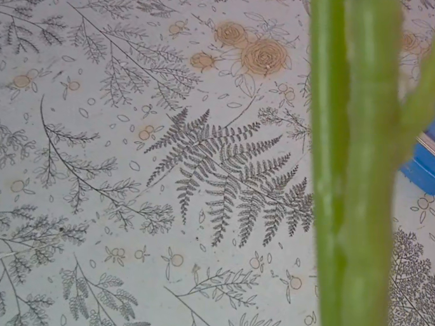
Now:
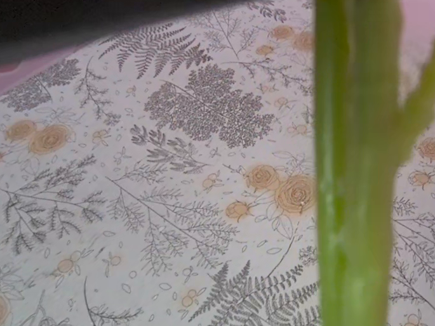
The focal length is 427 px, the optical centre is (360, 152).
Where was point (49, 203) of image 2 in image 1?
[6, 17]
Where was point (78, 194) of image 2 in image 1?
[37, 14]
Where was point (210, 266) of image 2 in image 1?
[170, 107]
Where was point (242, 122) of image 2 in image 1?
out of view
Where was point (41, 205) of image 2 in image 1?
out of view
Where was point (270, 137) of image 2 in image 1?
out of view
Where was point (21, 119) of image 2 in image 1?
out of view
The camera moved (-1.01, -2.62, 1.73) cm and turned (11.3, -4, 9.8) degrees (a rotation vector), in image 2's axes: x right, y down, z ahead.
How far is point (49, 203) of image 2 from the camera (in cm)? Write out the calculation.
In image 1: (6, 17)
Lens distortion: small, but non-square pixels can throw off triangulation
Depth ≈ 40.7 cm
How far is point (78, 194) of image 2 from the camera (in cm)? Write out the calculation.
In image 1: (37, 14)
Lens distortion: small, but non-square pixels can throw off triangulation
Depth ≈ 41.3 cm
